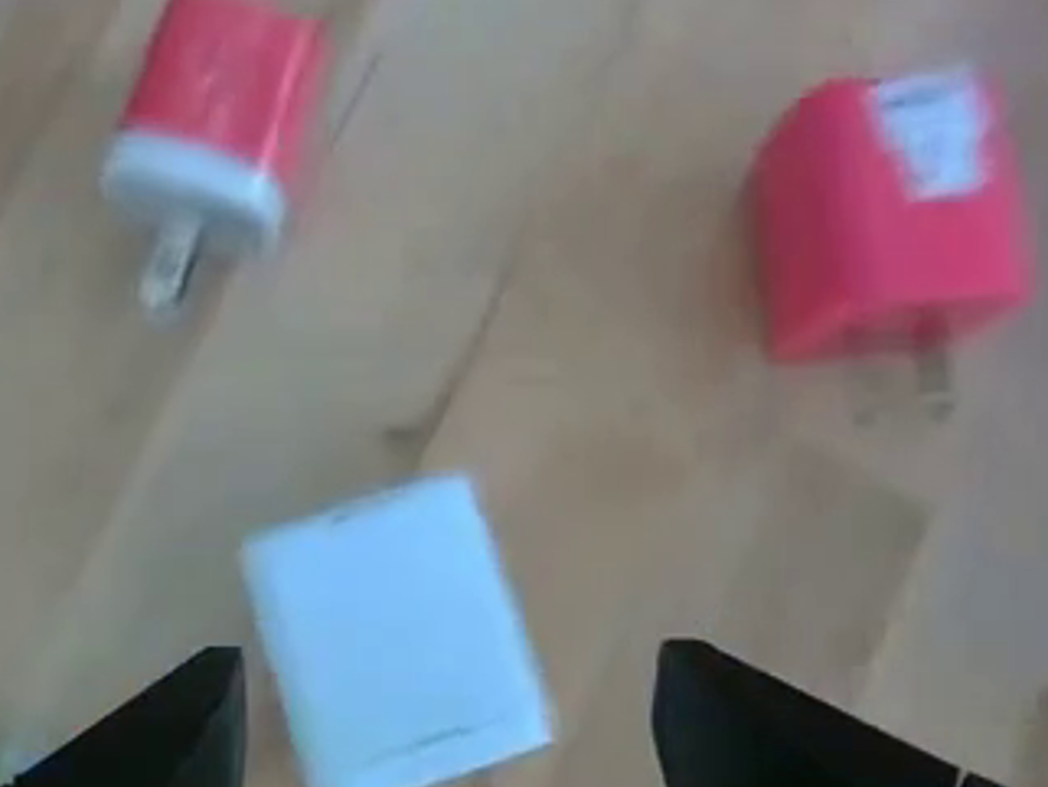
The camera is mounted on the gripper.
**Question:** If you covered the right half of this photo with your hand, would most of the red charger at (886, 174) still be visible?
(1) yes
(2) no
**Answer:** (2) no

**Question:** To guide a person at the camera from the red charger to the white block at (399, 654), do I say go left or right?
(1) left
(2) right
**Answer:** (1) left

